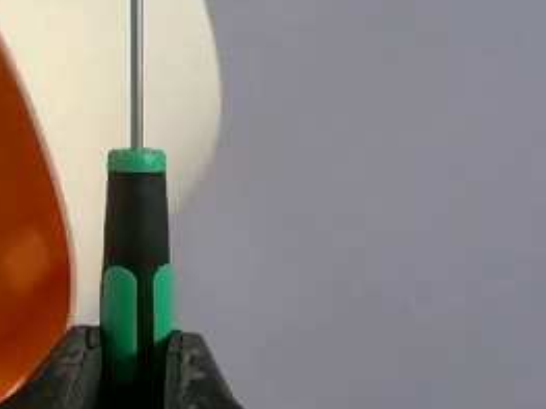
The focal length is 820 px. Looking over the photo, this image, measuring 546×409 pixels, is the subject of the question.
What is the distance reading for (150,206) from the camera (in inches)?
5.66

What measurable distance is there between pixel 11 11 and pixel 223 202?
47.7cm

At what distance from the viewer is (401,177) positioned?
662mm

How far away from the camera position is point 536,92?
61.2 cm

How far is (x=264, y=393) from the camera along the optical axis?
77.0 cm

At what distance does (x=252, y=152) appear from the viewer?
0.682m

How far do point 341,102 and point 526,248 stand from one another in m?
0.181

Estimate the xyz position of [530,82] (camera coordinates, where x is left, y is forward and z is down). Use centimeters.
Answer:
(-18.0, 61.1, -8.6)

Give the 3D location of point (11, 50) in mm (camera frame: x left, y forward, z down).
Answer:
(74, 227, -44)

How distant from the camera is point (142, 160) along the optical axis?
145 millimetres

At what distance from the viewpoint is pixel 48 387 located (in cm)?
10.7

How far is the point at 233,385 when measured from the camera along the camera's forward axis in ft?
2.540

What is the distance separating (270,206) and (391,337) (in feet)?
0.508

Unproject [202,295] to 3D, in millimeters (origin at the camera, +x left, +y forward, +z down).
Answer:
(66, 745, 84)

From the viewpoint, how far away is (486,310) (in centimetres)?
68.4
